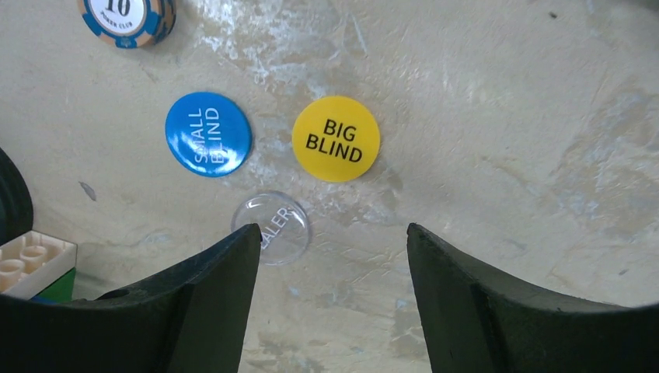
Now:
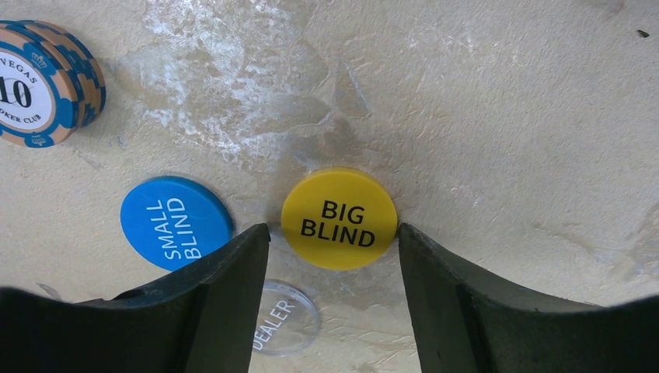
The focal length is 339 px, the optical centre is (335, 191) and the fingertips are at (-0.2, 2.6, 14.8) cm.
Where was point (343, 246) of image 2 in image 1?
[337, 160]
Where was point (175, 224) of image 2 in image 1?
[208, 131]
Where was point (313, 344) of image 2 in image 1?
[302, 258]
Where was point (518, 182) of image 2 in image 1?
[470, 120]
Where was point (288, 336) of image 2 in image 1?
[283, 246]
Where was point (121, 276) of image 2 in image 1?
[152, 180]
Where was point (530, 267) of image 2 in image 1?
[479, 195]
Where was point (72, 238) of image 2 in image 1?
[119, 141]
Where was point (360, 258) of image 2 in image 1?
[349, 172]
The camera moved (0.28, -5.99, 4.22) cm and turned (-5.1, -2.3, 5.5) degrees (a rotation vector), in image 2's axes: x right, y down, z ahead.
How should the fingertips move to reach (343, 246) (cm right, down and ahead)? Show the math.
Same point in image 1: (337, 160)
Lens distortion: small
With the camera's turn undone = (337, 160) rotated by (5.1, 2.3, -5.5) degrees = (346, 129)
Disparity in y = 129 − 246 = -117 px
Pixels from centre = 129 − 191 = -62 px
Depth = (focal length × move down − pixels from centre × move ahead) / disparity = (339 × (-5.99) − (-62) × 4.22) / (-117) = (-2030.61 − (-261.64)) / (-117) = -1768.97 / (-117) = 15.1 cm
Right of the camera = (x − centre x) × depth / focal length = (343 − 335) × 15.1 / 339 = 0.4 cm
Down from the camera = (y − centre y) × depth / focal length = (246 − 191) × 15.1 / 339 = 2.4 cm
From the fingertips = (right, down, depth) − fingertips = (0.4, 2.4, 15.1) − (-0.2, 2.6, 14.8) = (0.6, -0.2, 0.3) cm
Would closing now pinch that exact spot? yes
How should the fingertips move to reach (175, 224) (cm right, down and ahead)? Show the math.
Same point in image 1: (208, 131)
Lens distortion: small
With the camera's turn undone = (208, 131) rotated by (5.1, 2.3, -5.5) degrees = (215, 112)
Disparity in y = 112 − 224 = -112 px
Pixels from centre = 112 − 191 = -79 px
Depth = (focal length × move down − pixels from centre × move ahead) / disparity = (339 × (-5.99) − (-79) × 4.22) / (-112) = (-2030.61 − (-333.38)) / (-112) = -1697.23 / (-112) = 15.2 cm
Right of the camera = (x − centre x) × depth / focal length = (175 − 335) × 15.2 / 339 = -7.2 cm
Down from the camera = (y − centre y) × depth / focal length = (224 − 191) × 15.2 / 339 = 1.5 cm
From the fingertips = (right, down, depth) − fingertips = (-7.2, 1.5, 15.2) − (-0.2, 2.6, 14.8) = (-7.0, -1.1, 0.4) cm
Would closing now pinch that exact spot? no
